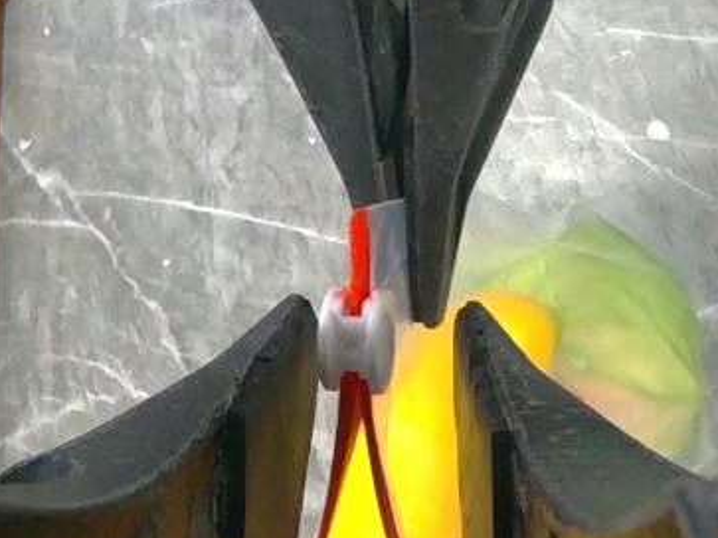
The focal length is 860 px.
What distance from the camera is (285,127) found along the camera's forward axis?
0.471 meters

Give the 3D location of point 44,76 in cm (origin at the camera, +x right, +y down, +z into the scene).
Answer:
(-20.0, -12.4, 55.2)

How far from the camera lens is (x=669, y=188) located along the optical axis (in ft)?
1.248

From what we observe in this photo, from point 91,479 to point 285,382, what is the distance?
0.035 meters

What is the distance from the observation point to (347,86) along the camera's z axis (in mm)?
139

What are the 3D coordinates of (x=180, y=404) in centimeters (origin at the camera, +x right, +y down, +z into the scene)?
(-2.0, 1.5, 9.9)

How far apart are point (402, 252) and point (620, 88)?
0.275 m

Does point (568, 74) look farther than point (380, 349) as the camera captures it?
Yes

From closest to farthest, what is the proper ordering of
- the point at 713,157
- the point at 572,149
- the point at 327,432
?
1. the point at 713,157
2. the point at 572,149
3. the point at 327,432

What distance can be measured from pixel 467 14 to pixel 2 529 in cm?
10.2

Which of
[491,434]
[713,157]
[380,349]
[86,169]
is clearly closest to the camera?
[491,434]

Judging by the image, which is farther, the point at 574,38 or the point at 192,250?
the point at 192,250

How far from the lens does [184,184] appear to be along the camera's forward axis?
1.614ft

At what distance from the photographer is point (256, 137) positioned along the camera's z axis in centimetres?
47.8

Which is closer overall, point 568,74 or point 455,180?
point 455,180

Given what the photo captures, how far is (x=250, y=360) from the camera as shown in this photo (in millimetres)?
112

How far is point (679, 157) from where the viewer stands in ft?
1.250

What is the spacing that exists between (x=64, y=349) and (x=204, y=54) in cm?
18.9

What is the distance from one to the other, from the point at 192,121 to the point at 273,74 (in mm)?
56

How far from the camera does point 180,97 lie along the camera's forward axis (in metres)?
0.504

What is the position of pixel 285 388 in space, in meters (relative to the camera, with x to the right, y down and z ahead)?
(-0.009, 0.014, 0.106)

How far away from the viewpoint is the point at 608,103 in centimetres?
39.9
